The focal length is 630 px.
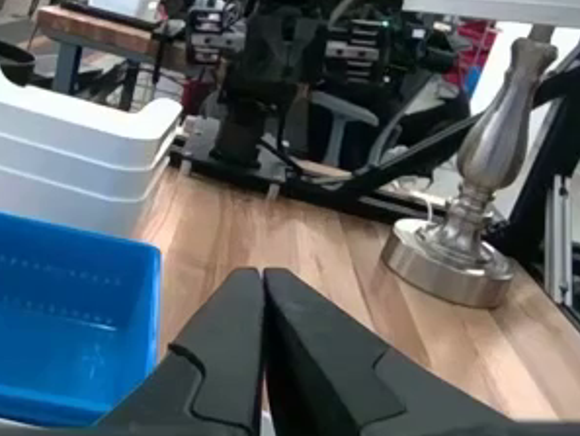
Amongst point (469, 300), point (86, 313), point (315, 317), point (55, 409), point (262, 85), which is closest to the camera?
point (315, 317)

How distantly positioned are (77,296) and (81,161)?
0.301 feet

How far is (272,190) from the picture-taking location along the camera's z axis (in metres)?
0.762

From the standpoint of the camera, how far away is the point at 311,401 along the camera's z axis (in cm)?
7.7

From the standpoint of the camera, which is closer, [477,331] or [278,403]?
[278,403]

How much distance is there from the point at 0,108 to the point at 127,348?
7.12 inches

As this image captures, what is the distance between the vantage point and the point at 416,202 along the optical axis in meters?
0.847

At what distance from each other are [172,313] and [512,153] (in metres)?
0.363

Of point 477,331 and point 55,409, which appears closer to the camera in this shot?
point 55,409

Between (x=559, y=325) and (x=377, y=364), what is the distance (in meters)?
0.664

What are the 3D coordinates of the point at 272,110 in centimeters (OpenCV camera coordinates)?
(-2.3, -12.8, 75.4)

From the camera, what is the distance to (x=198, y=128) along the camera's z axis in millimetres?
814

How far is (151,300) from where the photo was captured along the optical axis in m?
0.372

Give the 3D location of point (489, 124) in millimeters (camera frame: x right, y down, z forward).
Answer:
(187, -90, 627)

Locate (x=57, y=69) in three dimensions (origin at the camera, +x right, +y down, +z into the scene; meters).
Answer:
(-0.756, -0.482, 1.964)

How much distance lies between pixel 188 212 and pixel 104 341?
0.257m

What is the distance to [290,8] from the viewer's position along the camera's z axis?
0.622 metres

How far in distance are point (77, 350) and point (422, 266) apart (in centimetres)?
38.1

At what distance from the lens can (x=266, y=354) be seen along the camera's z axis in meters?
0.087

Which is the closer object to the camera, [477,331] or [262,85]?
[477,331]

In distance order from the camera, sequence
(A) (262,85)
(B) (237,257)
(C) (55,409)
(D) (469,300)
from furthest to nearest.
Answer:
(A) (262,85)
(D) (469,300)
(B) (237,257)
(C) (55,409)

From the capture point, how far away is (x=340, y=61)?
600mm

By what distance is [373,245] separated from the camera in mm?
726
